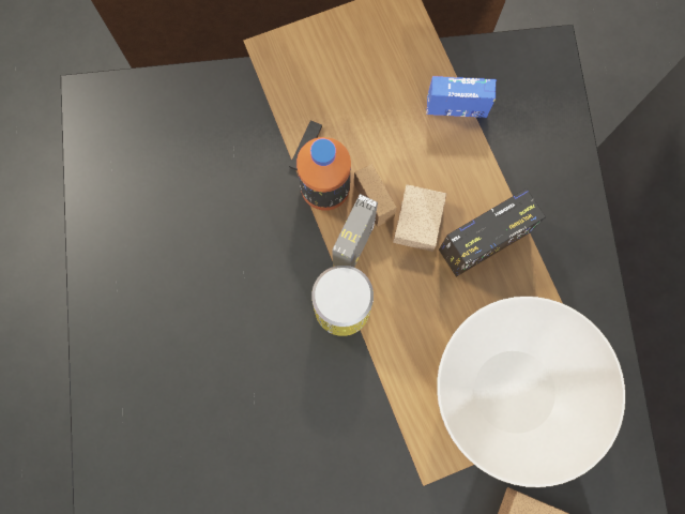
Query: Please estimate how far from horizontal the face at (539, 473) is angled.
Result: approximately 64 degrees
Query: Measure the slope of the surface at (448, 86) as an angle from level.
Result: approximately 0 degrees
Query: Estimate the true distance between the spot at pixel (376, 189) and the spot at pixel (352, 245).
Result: approximately 0.122m
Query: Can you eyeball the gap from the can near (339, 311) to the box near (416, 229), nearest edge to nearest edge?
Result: approximately 0.076m
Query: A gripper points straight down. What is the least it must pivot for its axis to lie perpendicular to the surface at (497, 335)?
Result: approximately 42 degrees
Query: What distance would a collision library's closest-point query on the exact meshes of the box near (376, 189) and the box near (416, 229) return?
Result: approximately 0.006m
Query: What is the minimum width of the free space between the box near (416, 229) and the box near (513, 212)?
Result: approximately 0.007m
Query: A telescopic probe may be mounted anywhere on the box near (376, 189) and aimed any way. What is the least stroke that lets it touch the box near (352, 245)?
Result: approximately 0.005m
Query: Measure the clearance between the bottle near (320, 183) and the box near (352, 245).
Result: approximately 0.031m
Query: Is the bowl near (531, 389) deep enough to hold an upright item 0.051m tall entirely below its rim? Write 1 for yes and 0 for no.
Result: 1
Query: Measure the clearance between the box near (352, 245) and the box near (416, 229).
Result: approximately 0.030m
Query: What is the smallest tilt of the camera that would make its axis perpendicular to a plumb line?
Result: approximately 78 degrees
